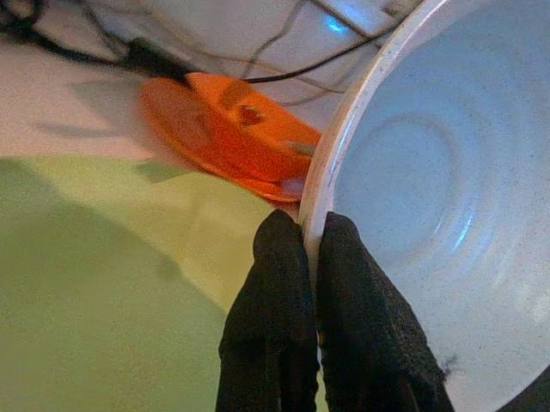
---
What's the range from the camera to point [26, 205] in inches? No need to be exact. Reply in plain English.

Approximately 7 in.

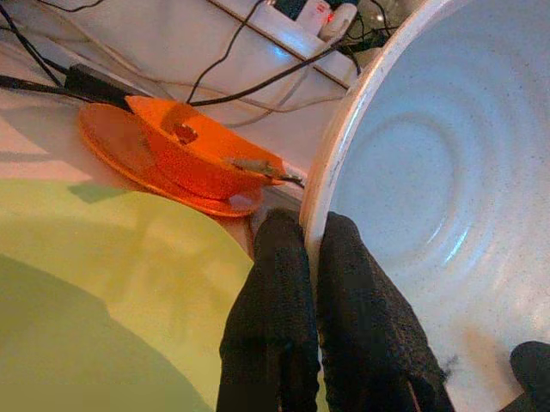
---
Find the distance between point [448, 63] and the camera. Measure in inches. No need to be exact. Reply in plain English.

Looks like 5 in.

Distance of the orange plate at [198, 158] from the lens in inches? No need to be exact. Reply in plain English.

It's about 12 in away.

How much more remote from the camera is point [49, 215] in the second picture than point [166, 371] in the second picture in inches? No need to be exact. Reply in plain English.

2 in.

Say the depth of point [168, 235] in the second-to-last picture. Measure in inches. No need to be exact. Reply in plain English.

Roughly 9 in.

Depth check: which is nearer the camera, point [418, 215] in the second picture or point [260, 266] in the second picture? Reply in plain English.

Point [260, 266] in the second picture is in front.

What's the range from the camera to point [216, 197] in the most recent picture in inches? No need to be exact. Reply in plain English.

About 15 in from the camera.

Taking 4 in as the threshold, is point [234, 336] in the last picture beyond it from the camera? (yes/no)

No

